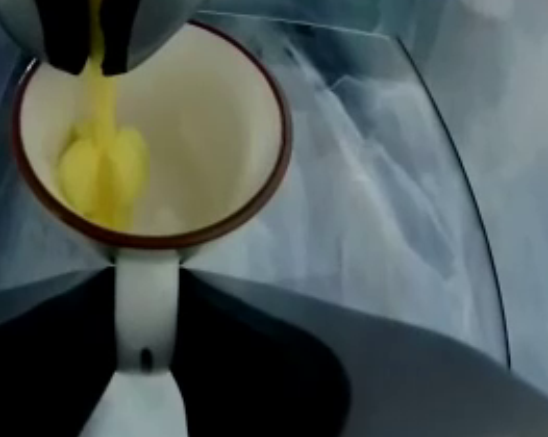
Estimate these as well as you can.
What distance separates the cup @ (157, 142) from the camera (millimetres)?
Answer:
109mm.
So is the point at (134, 144) further from the camera than 200mm, would you say? Yes or no?
Answer:
No.
Is the point at (226, 98) or is the point at (290, 88) the farther one from the camera?
Answer:
The point at (290, 88).
I want to know how far the point at (55, 163) is from the camera. Give it in millimetres.
Answer:
81mm.
